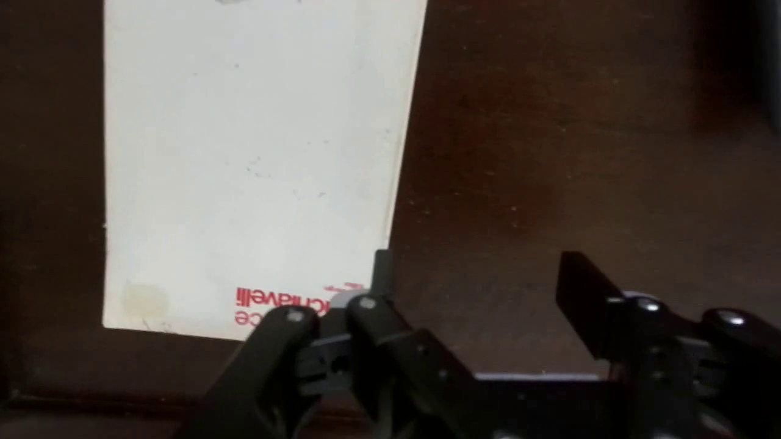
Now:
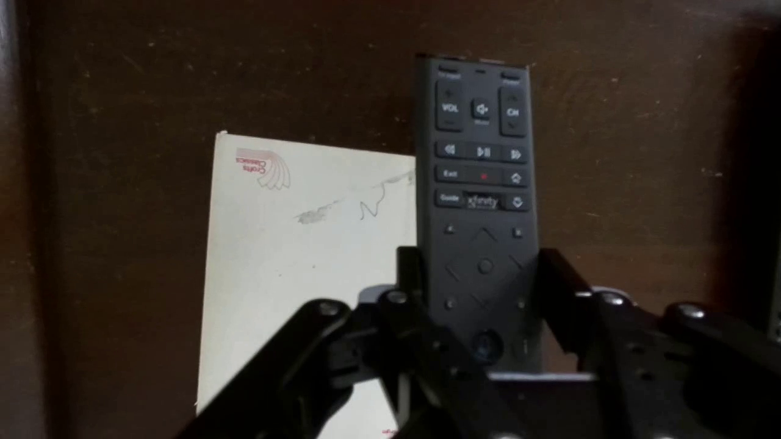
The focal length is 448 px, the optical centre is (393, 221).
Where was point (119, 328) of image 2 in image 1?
[26, 131]
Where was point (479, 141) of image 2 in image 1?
out of view
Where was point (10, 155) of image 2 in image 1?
out of view
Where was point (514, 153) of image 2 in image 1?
out of view
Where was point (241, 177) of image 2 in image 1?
out of view
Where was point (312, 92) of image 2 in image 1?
out of view
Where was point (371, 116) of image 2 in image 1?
out of view
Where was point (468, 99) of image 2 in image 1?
out of view
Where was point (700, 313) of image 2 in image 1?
on the gripper
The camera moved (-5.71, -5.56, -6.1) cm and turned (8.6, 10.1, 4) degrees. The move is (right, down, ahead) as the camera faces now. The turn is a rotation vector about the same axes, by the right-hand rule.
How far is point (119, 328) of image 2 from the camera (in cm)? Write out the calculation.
In image 1: (26, 131)
Lens distortion: small
With the camera's turn undone = (26, 131) rotated by (-8.6, -10.1, -4) degrees = (-126, 222)
Disparity in x = -126 - 119 = -245 px
Pixels from centre = -126 - 393 = -519 px
Depth = (focal length · move right - pixels from centre · move ahead) / disparity = (448 · (-5.71) - (-519) · (-6.1)) / (-245) = (-2558.08 - 3165.9) / (-245) = -5723.98 / (-245) = 23.4 cm
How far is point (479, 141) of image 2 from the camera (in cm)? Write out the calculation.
In image 1: out of view, so can't triangulate
Depth by eye ≈ 16.5 cm
